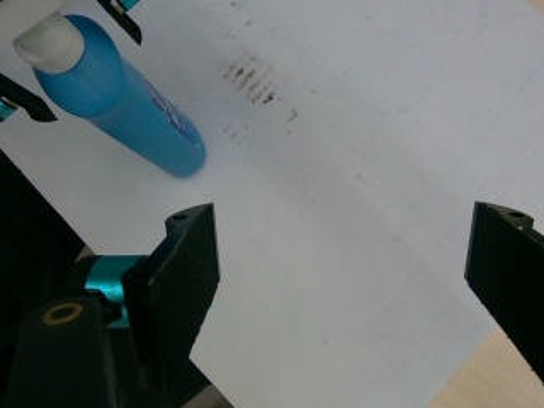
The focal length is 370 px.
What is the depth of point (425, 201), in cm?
36.1
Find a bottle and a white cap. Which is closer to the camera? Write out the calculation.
Bottle: at (96, 85), depth ≈ 22.2 cm
White cap: at (50, 46), depth ≈ 20.0 cm
Comparison: 20.0 < 22.2
Closer to the camera: white cap
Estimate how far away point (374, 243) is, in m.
0.357
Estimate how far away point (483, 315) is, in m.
0.339
